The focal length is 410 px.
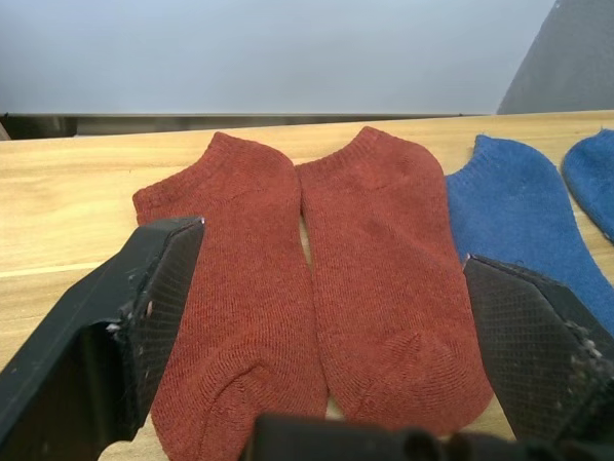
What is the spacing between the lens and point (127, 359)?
63 millimetres

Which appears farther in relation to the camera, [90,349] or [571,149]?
[571,149]

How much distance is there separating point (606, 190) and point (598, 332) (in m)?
0.278

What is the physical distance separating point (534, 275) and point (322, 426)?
0.054 metres

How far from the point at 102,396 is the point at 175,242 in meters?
0.028

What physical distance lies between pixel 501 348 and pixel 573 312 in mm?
18

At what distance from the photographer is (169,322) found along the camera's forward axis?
0.257 ft

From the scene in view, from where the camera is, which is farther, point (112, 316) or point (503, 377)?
point (503, 377)

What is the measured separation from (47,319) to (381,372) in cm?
14.2

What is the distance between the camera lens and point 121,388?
2.55 inches

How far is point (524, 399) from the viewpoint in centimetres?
7.6

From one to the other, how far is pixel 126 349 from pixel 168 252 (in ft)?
0.062

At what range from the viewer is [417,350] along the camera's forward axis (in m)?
0.179

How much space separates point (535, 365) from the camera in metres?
0.073

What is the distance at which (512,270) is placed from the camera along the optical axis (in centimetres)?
8.5

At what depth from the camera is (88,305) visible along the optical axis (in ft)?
0.203

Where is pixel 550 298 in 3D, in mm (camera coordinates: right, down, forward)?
(45, 12, 73)

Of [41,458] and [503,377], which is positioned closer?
[41,458]

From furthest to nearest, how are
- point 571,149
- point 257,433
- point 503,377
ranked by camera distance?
point 571,149 → point 503,377 → point 257,433

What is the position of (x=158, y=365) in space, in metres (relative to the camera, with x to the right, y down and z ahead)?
(-0.027, 0.025, 0.074)

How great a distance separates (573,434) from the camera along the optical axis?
2.50 inches

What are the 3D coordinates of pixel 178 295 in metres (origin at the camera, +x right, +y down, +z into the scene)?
(-0.026, 0.013, 0.082)

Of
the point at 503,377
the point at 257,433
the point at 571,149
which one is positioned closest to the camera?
the point at 257,433
